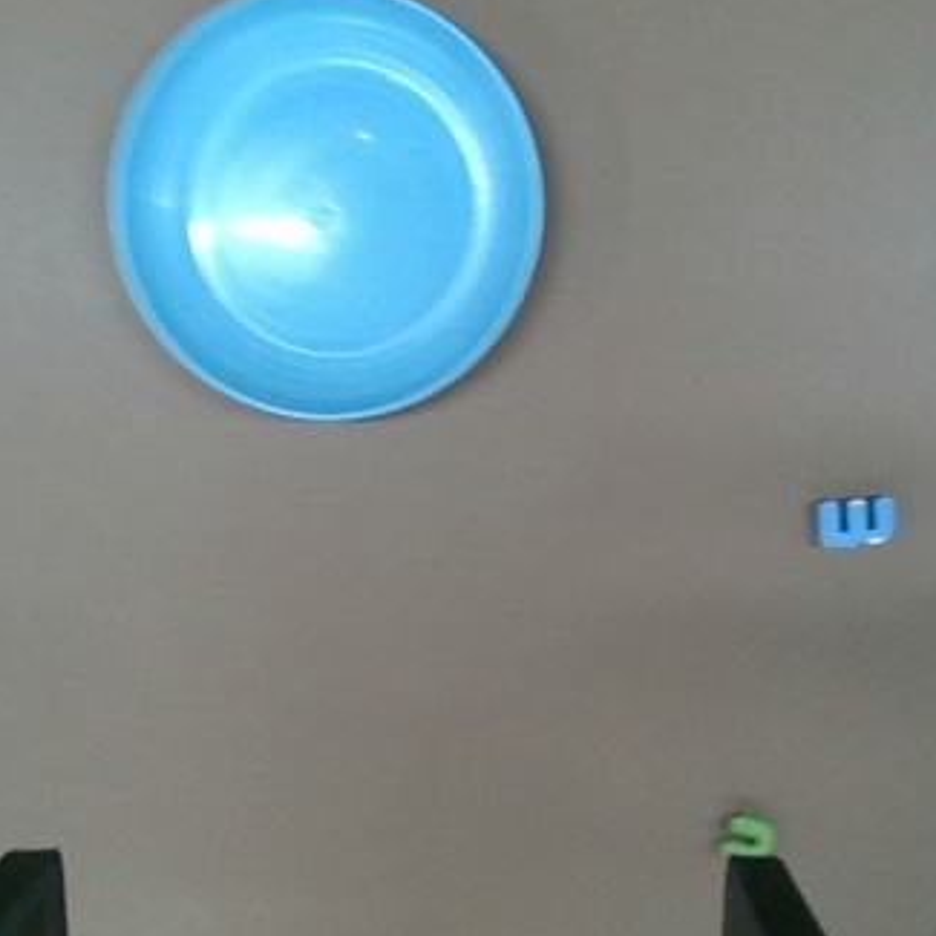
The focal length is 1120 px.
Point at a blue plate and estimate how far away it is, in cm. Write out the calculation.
Position in the image: (324, 165)
Opposite edges: (170, 45), (482, 356)
Size in pixels = sqrt((482 - 170)**2 + (356 - 45)**2) = 441 px
Actual size ~ 20.2 cm
Depth = focal length * actual size / size in pixels = 1120 * 20.2 / 441 = 51.3 cm
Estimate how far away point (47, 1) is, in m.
0.53
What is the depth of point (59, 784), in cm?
58.8
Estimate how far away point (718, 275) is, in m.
0.55
